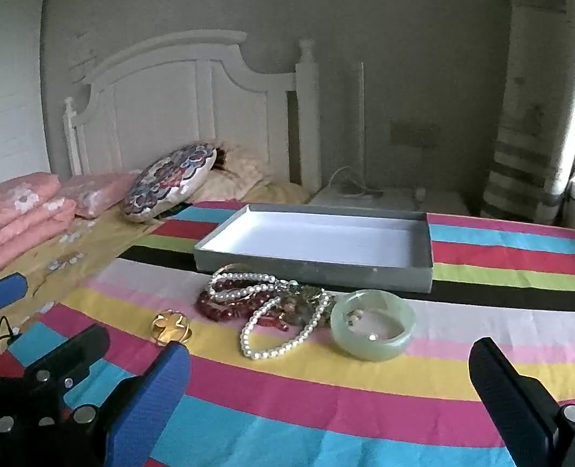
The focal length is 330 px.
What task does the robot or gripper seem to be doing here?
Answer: Probably sorting jewellery into a container
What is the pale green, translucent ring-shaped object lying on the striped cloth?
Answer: A bangle or bracelet
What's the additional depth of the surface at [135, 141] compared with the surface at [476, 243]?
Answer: Roughly 1061 mm farther from the camera.
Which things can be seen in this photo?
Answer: Jewellery, shallow box, striped cloth, pillows, headboard, curtain, gripper fingers
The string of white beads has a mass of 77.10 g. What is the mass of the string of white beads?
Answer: 77.10 g
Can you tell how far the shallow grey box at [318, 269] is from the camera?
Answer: The shallow grey box at [318, 269] sits about 366 mm away.
